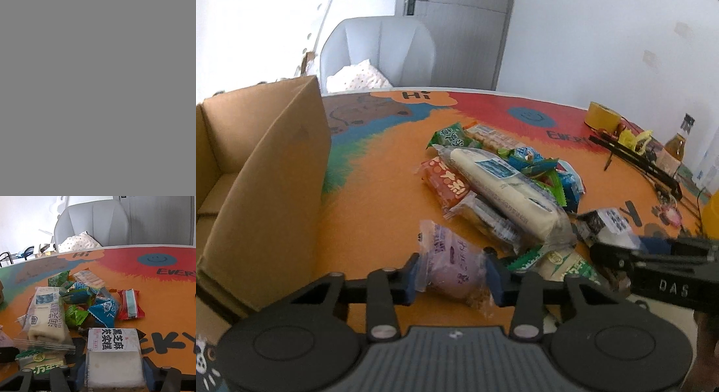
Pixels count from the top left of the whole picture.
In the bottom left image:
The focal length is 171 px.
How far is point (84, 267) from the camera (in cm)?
39.4
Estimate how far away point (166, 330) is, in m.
0.207
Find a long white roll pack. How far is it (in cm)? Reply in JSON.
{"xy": [48, 314], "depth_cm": 18.3}
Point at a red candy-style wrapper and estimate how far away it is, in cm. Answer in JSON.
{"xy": [131, 304], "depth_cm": 22.7}
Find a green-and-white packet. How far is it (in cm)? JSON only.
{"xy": [43, 361], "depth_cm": 15.7}
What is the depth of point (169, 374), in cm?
8.8
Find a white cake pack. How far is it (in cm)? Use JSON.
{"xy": [115, 360], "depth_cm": 12.8}
